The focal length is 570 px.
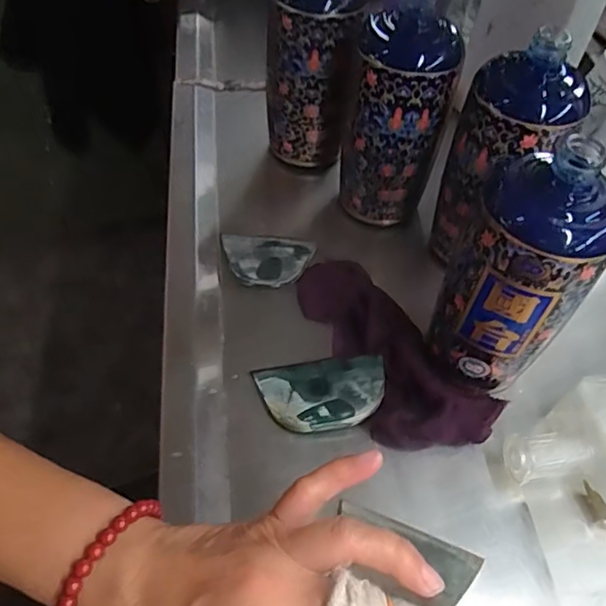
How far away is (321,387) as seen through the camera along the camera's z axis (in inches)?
15.94

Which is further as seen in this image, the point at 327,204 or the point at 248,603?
the point at 327,204

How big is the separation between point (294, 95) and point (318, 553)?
1.292ft

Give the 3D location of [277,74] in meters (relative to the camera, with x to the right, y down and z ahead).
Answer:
(-0.021, -0.196, 0.500)

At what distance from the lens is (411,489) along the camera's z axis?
1.222 ft

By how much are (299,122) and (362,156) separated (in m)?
0.082

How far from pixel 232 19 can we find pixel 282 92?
0.342 m

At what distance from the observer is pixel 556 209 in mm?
310

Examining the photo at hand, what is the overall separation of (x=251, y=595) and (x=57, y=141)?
1.426 meters

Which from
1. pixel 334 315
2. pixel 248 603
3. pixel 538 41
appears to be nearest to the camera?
pixel 248 603

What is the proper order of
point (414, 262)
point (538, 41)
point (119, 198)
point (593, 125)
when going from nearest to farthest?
point (538, 41) < point (414, 262) < point (593, 125) < point (119, 198)

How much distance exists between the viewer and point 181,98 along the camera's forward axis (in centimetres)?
64.6

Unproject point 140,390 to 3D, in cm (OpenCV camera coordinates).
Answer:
(-31.0, 16.9, 109.7)

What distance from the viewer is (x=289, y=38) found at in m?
0.471

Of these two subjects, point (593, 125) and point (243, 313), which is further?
point (593, 125)

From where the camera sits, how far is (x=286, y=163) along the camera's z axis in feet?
1.870

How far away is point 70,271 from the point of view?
119.1 centimetres

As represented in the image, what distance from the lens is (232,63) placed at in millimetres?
846

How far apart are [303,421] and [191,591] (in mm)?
167

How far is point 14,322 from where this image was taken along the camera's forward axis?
46.48 inches

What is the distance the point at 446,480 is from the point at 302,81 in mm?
342

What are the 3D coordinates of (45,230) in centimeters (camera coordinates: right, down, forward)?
(-74.5, -20.7, 169.3)

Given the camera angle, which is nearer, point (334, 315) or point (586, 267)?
point (586, 267)
